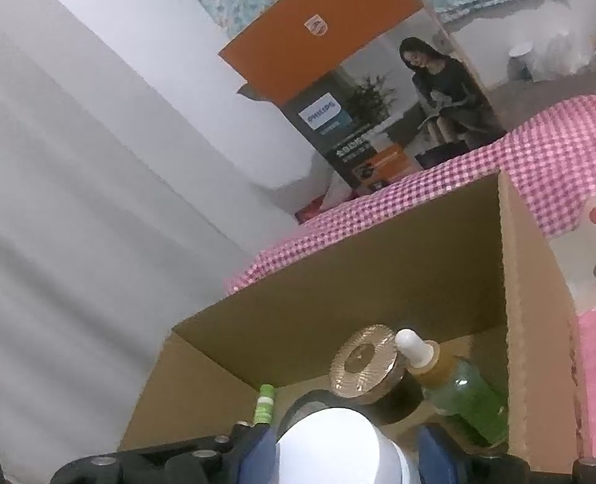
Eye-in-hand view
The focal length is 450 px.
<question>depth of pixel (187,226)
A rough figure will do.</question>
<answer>Roughly 153 cm.</answer>
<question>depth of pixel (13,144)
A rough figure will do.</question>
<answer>Roughly 121 cm.</answer>
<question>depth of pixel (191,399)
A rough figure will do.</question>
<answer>Roughly 38 cm.</answer>
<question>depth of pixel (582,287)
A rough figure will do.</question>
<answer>Roughly 25 cm.</answer>
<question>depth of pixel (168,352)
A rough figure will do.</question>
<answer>Roughly 38 cm.</answer>
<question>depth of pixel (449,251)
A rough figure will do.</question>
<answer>Roughly 26 cm.</answer>
